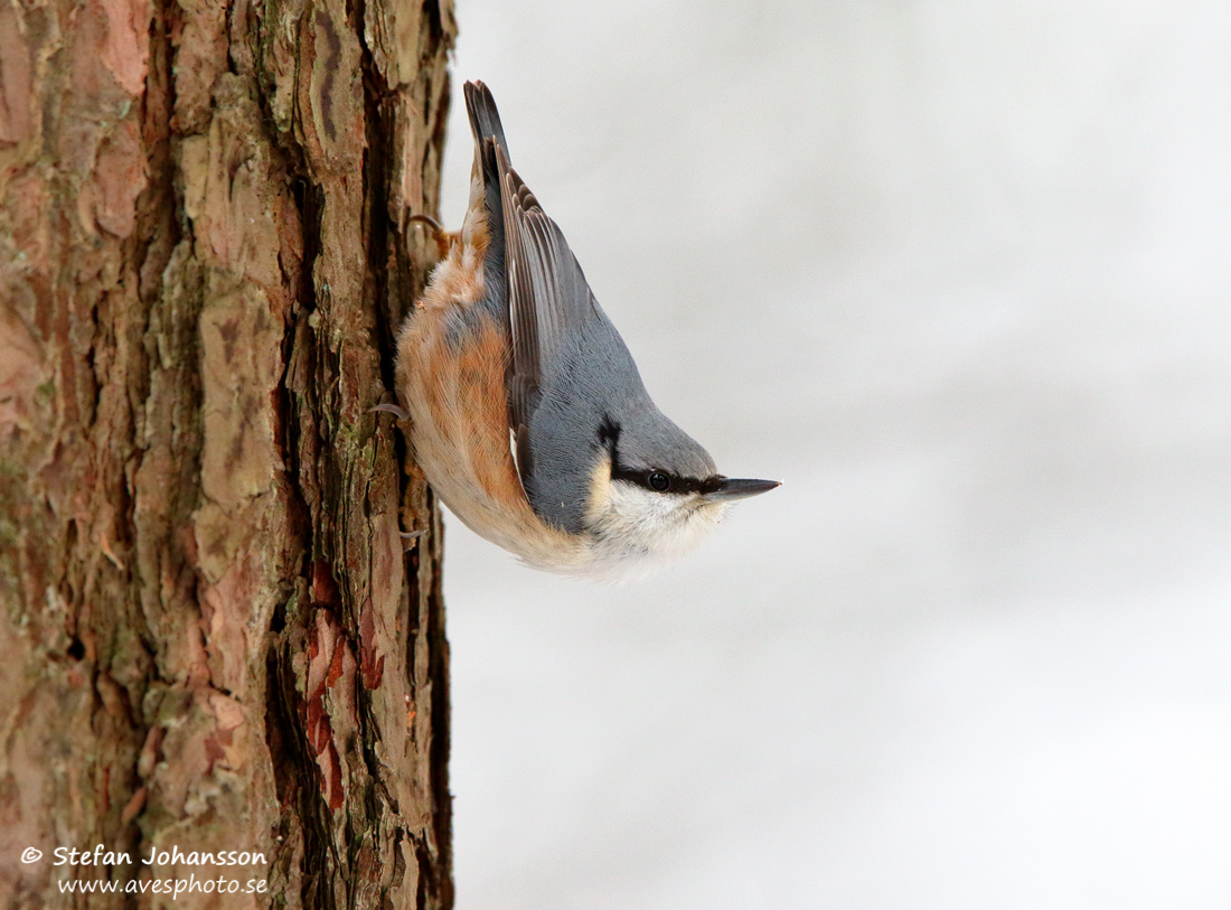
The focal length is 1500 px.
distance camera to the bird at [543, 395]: 29.7 cm.
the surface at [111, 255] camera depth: 21.1 cm.
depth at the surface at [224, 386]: 22.0 cm.
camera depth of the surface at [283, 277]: 23.6 cm.
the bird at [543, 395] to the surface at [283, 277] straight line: 7.4 cm.
